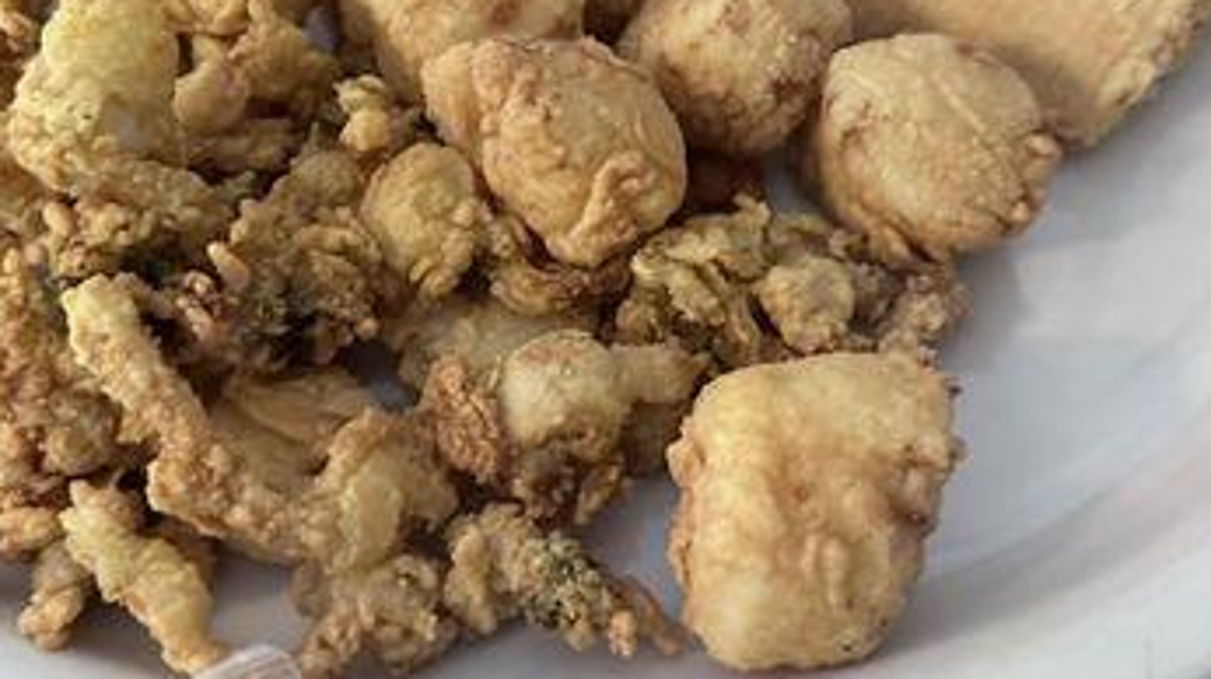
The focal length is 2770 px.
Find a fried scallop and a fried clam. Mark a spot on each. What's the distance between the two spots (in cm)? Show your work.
Fried scallop: at (806, 505), depth ≈ 40.6 cm
Fried clam: at (778, 292), depth ≈ 44.7 cm
Offset in the image plane ≈ 3.0 cm
Depth offset = 44.7 − 40.6 = 4.1 cm
Distance = √(offset in the image plane² + depth offset²) = √(3.0² + 4.1²) = 5.1 cm
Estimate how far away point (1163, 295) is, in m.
0.47
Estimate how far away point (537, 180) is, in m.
0.45
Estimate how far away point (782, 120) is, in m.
0.47
